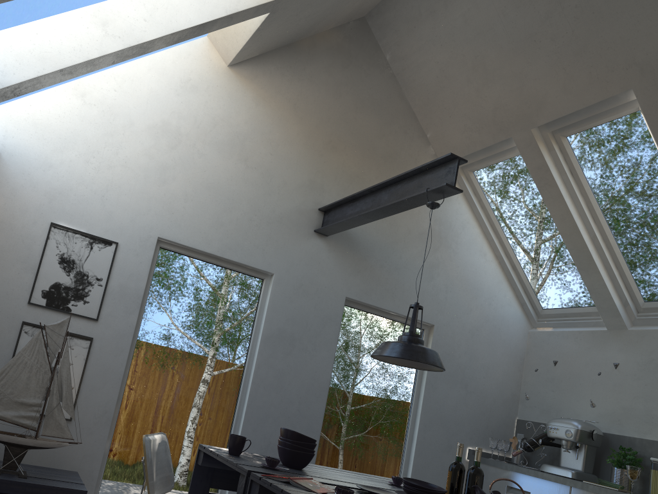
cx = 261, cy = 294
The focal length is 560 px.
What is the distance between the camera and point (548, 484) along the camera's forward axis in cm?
443

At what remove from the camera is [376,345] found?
4987 mm

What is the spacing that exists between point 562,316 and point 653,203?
149 cm

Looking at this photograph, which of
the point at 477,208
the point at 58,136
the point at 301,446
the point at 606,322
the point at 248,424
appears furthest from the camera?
the point at 477,208

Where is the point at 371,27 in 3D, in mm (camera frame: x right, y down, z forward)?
(1044, -2435, 5129)

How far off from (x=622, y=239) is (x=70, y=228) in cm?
429

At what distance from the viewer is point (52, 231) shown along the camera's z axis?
12.7 ft

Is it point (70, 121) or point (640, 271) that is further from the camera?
point (640, 271)

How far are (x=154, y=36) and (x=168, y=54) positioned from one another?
3.75 ft

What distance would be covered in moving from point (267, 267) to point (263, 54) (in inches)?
69.7

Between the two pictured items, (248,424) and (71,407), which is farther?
(248,424)

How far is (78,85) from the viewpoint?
4025 mm

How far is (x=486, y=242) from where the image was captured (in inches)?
217

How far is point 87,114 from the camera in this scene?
159 inches

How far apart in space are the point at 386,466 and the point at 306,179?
102 inches

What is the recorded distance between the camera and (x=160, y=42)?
3.32m

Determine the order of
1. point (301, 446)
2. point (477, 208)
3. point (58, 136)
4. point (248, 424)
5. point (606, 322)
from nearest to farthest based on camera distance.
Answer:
point (301, 446) < point (58, 136) < point (248, 424) < point (606, 322) < point (477, 208)

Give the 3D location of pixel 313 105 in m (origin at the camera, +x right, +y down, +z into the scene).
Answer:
(0.48, -1.62, 4.82)

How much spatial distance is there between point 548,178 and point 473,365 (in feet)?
5.94

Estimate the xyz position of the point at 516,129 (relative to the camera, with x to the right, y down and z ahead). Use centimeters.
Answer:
(209, -134, 454)

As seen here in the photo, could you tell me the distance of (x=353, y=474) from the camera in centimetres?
364

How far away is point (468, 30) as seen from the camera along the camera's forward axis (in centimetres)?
440
